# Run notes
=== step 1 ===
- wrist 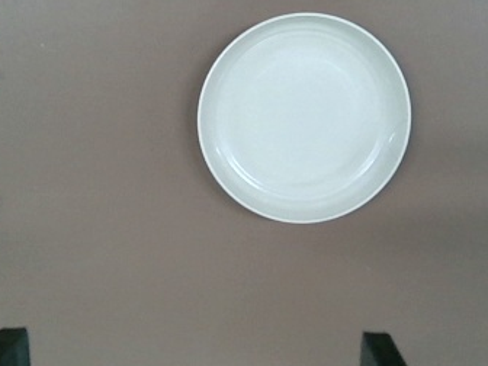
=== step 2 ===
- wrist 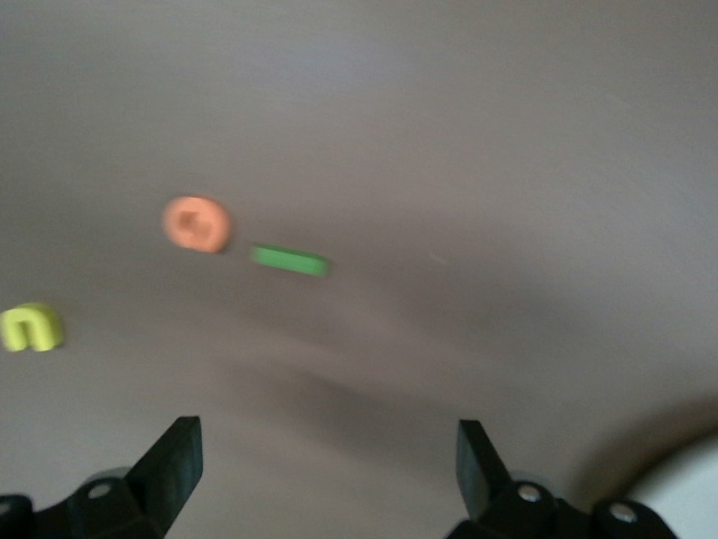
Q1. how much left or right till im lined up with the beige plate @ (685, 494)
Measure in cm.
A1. Approximately 18.8 centimetres to the right.

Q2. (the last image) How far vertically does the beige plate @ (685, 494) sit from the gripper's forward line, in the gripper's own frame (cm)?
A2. Go 7.0 centimetres down.

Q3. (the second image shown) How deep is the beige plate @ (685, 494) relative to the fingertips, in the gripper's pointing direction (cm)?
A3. Around 6.1 centimetres to go.

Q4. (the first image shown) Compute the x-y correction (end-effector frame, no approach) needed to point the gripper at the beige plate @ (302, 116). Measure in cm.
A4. 7.7 centimetres to the right and 3.8 centimetres up.

